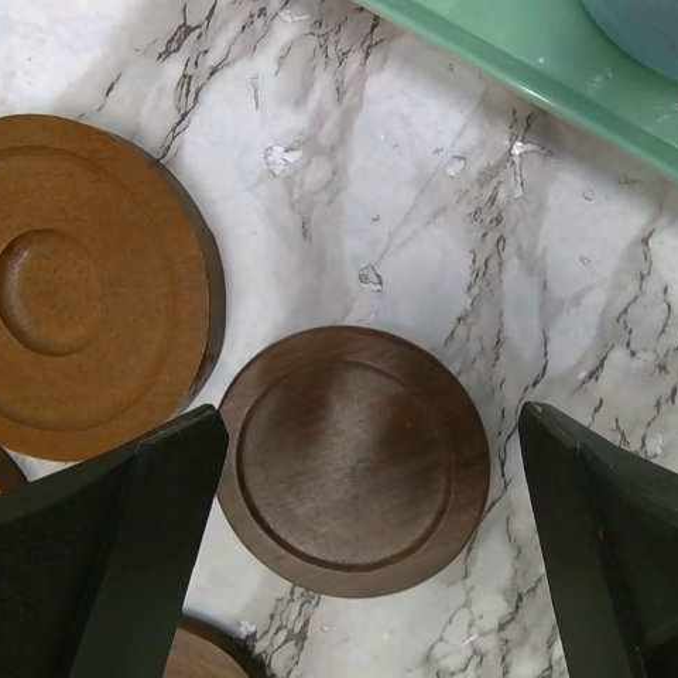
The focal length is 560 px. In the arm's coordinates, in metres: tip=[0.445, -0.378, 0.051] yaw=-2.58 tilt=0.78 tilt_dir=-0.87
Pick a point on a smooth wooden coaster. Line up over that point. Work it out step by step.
Smooth wooden coaster: at (356, 479)
Spot straight below the gripper: (382, 399)
Gap right in the image: about -0.009 m
Gap up in the image: about -0.026 m
Image right, in the arm's axes = (cos(yaw), sin(yaw)) = (cos(-2.58), sin(-2.58)) = (-0.846, -0.533)
Image up, in the arm's axes = (-sin(yaw), cos(yaw)) = (0.533, -0.846)
Move = gap right * image right + gap up * image up = -0.009 * (-0.846, -0.533) + (-0.026) * (0.533, -0.846) = (-0.006, 0.027) m
New position = tip + move = (0.445, -0.378) + (-0.006, 0.027) = (0.439, -0.351) m
Distance to move = sqrt((-0.006)^2 + 0.027^2) = 0.028 m
Lined up already (within 0.02 m)? 0.028 >= 0.02, so no
